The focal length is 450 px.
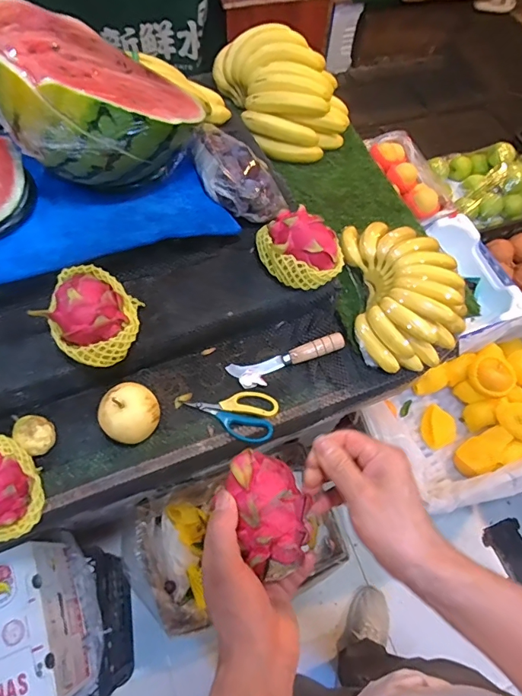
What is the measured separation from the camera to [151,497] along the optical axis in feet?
3.899

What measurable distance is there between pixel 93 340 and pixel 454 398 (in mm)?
992

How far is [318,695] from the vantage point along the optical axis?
1.933 ft

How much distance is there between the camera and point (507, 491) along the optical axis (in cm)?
101.7

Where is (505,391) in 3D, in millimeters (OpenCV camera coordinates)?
(609, 107, 1112)

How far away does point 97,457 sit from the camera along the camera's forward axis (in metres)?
0.622

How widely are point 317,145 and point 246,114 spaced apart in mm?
149

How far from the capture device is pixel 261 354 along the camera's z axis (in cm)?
69.6

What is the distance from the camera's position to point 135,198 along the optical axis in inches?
24.93

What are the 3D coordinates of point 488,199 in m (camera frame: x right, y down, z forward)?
(0.819, -0.535, 1.607)

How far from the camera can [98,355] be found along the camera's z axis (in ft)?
1.861

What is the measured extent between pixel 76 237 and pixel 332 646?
1284mm

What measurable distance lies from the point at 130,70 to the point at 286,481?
56.8 centimetres

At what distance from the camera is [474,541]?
140.1 centimetres

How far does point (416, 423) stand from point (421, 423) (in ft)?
0.049

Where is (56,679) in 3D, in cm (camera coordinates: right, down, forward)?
(-38.6, 62.7, 84.5)

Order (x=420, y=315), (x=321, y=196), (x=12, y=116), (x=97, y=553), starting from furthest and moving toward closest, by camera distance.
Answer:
(x=97, y=553) > (x=321, y=196) > (x=420, y=315) > (x=12, y=116)

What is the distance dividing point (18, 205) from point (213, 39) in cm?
157.8

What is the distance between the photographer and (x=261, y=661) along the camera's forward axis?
1.002 feet

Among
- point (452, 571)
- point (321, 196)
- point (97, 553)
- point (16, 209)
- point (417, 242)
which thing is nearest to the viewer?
point (452, 571)

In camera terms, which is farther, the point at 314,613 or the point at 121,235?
the point at 314,613

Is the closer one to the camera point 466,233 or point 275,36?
point 275,36

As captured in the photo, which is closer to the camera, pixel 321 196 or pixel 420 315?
pixel 420 315
